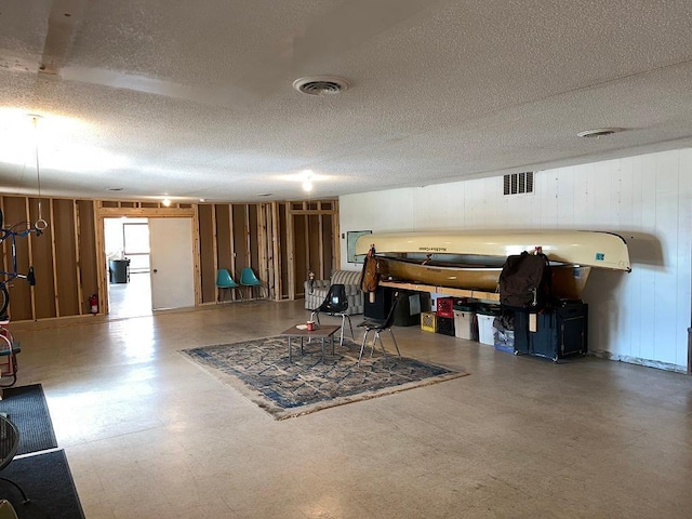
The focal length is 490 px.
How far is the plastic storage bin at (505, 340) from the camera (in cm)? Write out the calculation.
Endpoints: (504, 329), (504, 352)
Actual size ≈ 28.7 cm
Size in pixels = 352 - 329 = 23 px
Depth = focal length × actual size / size in pixels = 490 × 28.7 / 23 = 611.4 cm
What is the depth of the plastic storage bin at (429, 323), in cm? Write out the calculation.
Endpoints: (428, 311), (428, 332)
Actual size ≈ 31.2 cm
Size in pixels = 332 - 311 = 21 px
Depth = focal length × actual size / size in pixels = 490 × 31.2 / 21 = 728.0 cm
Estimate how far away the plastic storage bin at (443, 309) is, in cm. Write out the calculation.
Endpoints: (445, 297), (445, 317)
Actual size ≈ 31.0 cm
Size in pixels = 317 - 297 = 20 px
Depth = focal length × actual size / size in pixels = 490 × 31.0 / 20 = 759.5 cm
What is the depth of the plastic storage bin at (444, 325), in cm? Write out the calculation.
Endpoints: (444, 316), (444, 335)
Actual size ≈ 27.1 cm
Size in pixels = 335 - 316 = 19 px
Depth = focal length × actual size / size in pixels = 490 × 27.1 / 19 = 698.9 cm
